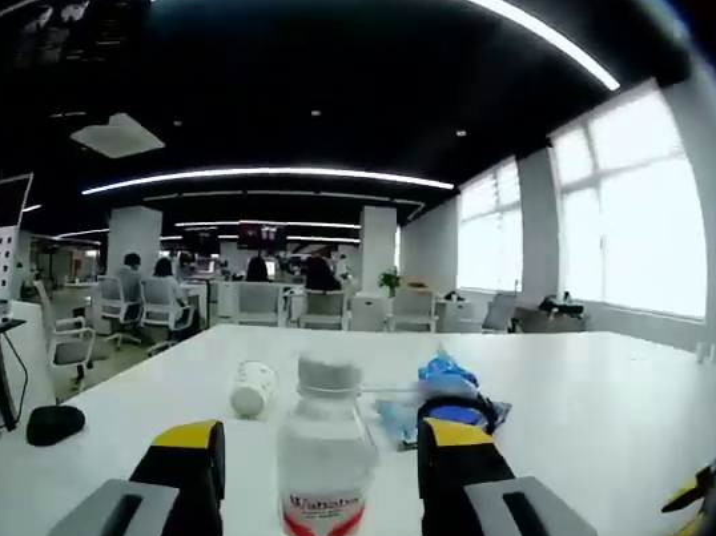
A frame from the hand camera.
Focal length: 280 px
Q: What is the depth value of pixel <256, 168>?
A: ~163.7 in.
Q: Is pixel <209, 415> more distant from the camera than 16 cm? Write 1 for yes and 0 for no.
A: 1
